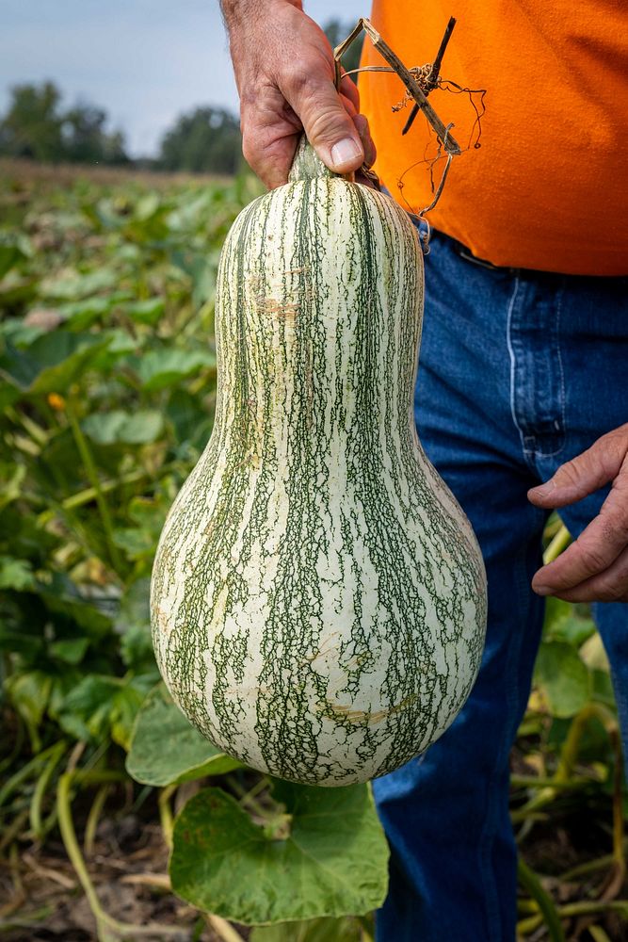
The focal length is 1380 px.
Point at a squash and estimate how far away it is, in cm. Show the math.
Pixel: (320, 504)
Edge pixels: (306, 146), (320, 782)
Size in pixels = √((320 - 306)² + (782 - 146)²) = 636 px
Physical size ≈ 42.0 cm
Depth = focal length × physical size / size in pixels = 1380 × 42.0 / 636 = 91.1 cm
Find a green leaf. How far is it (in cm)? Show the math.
Pixel: (281, 866)
Edge pixels: (170, 860), (387, 852)
Size in pixels = √((387 - 170)² + (860 - 852)²) = 217 px
Physical size ≈ 17.0 cm
Depth = focal length × physical size / size in pixels = 1380 × 17.0 / 217 = 108.1 cm
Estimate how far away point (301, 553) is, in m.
0.898
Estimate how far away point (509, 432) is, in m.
1.080
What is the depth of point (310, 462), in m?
0.924
